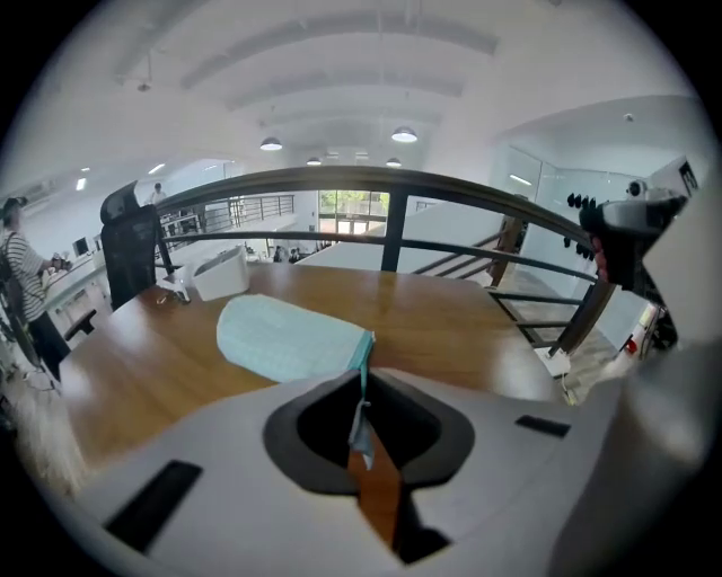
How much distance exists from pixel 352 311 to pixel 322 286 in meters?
0.113

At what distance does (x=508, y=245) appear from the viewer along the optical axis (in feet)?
5.729

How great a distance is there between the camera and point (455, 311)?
318 millimetres

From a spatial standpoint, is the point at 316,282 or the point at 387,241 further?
the point at 387,241

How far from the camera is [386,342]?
0.810ft

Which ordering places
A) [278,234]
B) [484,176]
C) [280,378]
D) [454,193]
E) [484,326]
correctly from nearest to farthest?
[280,378]
[484,326]
[454,193]
[278,234]
[484,176]

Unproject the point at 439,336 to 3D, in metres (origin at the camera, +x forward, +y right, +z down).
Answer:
(0.258, 0.128, 0.084)

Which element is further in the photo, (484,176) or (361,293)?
(484,176)

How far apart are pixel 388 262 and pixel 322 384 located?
1.826 feet

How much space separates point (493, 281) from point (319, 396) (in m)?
2.739

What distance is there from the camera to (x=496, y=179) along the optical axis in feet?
7.222

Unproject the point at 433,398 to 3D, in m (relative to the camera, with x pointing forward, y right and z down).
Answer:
(0.066, 0.033, 0.052)

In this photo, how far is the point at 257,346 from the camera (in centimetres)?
17.1

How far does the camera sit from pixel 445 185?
1.443ft

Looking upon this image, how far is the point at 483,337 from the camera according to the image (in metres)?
0.254

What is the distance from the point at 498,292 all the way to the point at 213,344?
3.134 feet

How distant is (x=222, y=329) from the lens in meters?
0.169
